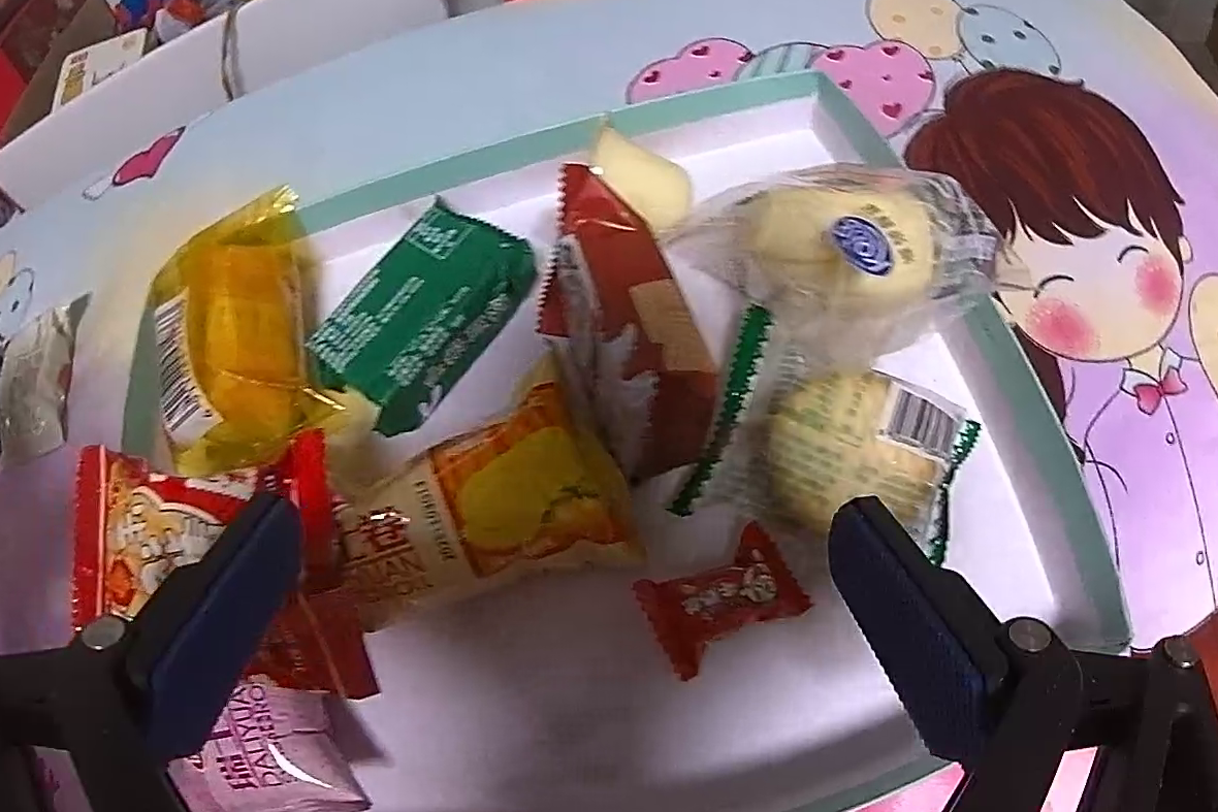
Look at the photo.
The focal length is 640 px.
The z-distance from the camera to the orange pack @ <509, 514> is 15.1 centimeters.
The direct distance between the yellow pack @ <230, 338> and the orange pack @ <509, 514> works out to 11.0 centimeters.
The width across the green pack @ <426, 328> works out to 4.8 centimeters.
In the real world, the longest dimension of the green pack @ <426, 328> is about 7.3 centimeters.
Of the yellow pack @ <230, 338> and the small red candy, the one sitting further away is the yellow pack.
